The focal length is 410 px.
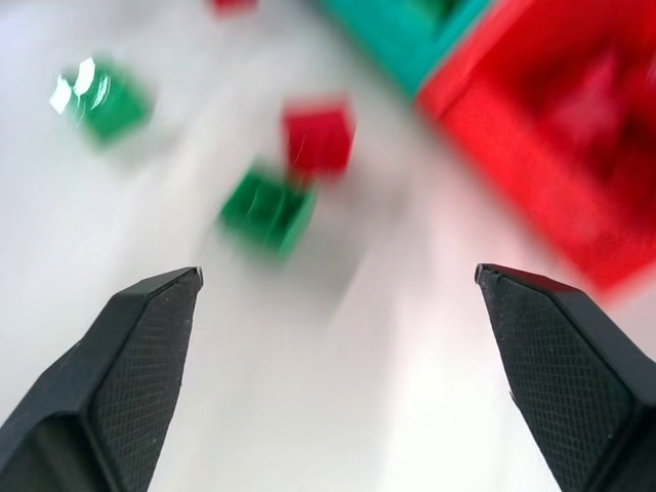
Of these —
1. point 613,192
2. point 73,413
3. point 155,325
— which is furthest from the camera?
point 613,192

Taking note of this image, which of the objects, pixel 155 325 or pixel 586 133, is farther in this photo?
pixel 586 133

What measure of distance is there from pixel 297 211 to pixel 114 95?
11.1 centimetres

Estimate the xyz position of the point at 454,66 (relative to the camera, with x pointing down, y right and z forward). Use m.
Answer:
(-0.080, 0.059, 0.180)

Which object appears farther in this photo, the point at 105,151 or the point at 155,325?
the point at 105,151

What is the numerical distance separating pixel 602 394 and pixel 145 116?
21.8 cm

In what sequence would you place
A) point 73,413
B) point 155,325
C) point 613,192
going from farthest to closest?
1. point 613,192
2. point 155,325
3. point 73,413

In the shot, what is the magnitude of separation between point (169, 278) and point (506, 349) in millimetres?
76

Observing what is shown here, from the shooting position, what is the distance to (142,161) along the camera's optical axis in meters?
0.202

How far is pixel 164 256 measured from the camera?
0.596ft

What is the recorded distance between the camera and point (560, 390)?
70mm

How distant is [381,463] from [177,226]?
0.134 m

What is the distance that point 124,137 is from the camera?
207mm

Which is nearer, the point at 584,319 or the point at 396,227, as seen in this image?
the point at 584,319

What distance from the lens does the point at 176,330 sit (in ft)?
0.285

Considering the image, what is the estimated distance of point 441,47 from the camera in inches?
7.18

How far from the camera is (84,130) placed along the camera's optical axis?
8.12 inches

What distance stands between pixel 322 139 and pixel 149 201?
0.288 feet

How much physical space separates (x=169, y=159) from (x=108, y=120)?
0.033 meters

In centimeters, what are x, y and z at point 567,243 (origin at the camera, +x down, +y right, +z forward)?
(-0.1, 10.4, 17.1)

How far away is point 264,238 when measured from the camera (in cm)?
16.3

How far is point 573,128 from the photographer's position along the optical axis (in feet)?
0.564

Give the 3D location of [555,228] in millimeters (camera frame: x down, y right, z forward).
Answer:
(-7, 100, 174)
